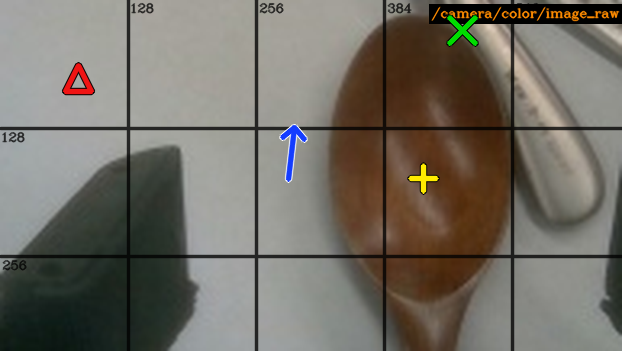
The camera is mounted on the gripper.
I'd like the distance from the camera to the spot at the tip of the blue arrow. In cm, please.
It's about 17.7 centimetres away.
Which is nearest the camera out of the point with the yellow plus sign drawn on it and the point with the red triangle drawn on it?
Looks like the point with the yellow plus sign drawn on it.
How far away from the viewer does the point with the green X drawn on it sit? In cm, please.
The depth is 17.3 centimetres.
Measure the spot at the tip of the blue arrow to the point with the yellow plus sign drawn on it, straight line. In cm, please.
Roughly 3.9 centimetres.
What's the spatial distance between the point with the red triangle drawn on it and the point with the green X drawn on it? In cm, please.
Roughly 10.0 centimetres in a straight line.
